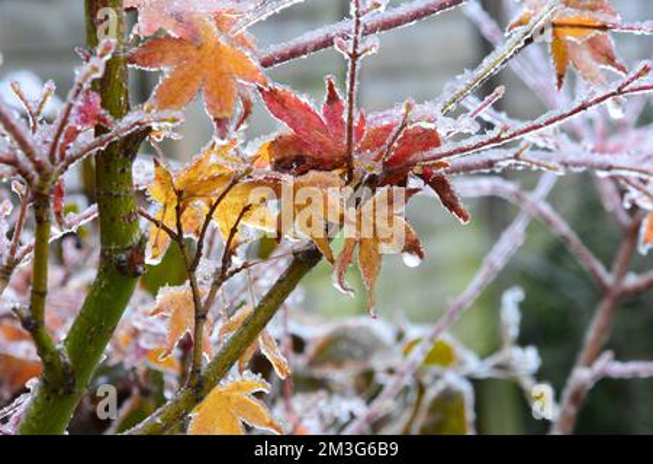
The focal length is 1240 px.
the point at (299, 190) depth from viewpoint (centimetres): 40.2
depth to the point at (351, 353) (centimetres): 79.4
spatial distance the frost-covered twig at (454, 311) to the yellow maple leaf at (202, 196) (centimetres): 28.4
the frost-covered twig at (454, 311) range from camera (centimetres): 66.9
sensor-to-yellow maple leaf at (202, 196) distance (centimetres): 41.3
depth at the point at (102, 18) (centimetres): 39.3
